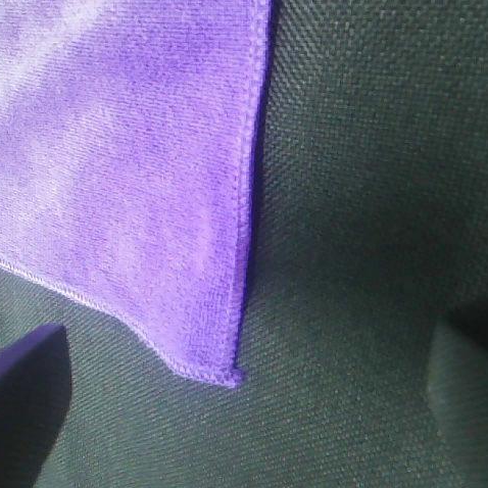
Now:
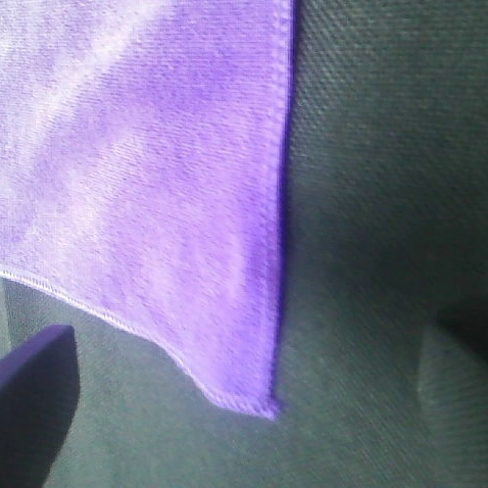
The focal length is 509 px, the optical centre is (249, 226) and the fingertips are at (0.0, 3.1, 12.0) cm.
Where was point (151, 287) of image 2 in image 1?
[115, 261]
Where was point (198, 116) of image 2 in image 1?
[171, 89]
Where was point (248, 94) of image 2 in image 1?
[224, 67]
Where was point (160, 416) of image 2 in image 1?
[121, 391]
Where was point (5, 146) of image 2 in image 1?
out of view
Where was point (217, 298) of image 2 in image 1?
[184, 271]
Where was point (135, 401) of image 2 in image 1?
[94, 378]
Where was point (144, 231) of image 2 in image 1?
[110, 204]
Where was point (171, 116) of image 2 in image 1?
[142, 88]
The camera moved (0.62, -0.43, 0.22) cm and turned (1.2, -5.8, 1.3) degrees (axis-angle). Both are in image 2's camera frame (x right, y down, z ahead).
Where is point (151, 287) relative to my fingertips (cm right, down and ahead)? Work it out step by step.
Same point in image 1: (115, 261)
Lens distortion: small
With the camera's turn undone = (115, 261) rotated by (-1.2, 5.8, -1.3) degrees = (170, 273)
Shift in x = 170 - 151 = 19 px
Pixels from centre = 170 - 249 = -79 px
Depth = (focal length · move right - pixels from centre · move ahead) / shift = (509 · 0.62 - (-79) · 0.22) / 19 = (315.58 - (-17.38)) / 19 = 332.96 / 19 = 17.5 cm
Right of the camera = (x - centre x) · depth / focal length = (151 - 249) · 17.5 / 509 = -3.4 cm
Down from the camera = (y - centre y) · depth / focal length = (287 - 226) · 17.5 / 509 = 2.1 cm
From the fingertips = (right, down, depth) - fingertips = (-3.4, 2.1, 17.5) - (0.0, 3.1, 12.0) = (-3.4, -1.0, 5.5) cm
Between the fingers? no
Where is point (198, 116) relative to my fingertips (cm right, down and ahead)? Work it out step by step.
Same point in image 1: (171, 89)
Lens distortion: small
With the camera's turn undone = (171, 89) rotated by (-1.2, 5.8, -1.3) degrees = (220, 103)
Shift in x = 220 - 198 = 22 px
Pixels from centre = 220 - 249 = -29 px
Depth = (focal length · move right - pixels from centre · move ahead) / shift = (509 · 0.62 - (-29) · 0.22) / 22 = (315.58 - (-6.38)) / 22 = 321.96 / 22 = 14.6 cm
Right of the camera = (x - centre x) · depth / focal length = (198 - 249) · 14.6 / 509 = -1.5 cm
Down from the camera = (y - centre y) · depth / focal length = (116 - 226) · 14.6 / 509 = -3.2 cm
From the fingertips = (right, down, depth) - fingertips = (-1.5, -3.2, 14.6) - (0.0, 3.1, 12.0) = (-1.5, -6.3, 2.6) cm
Between the fingers? no
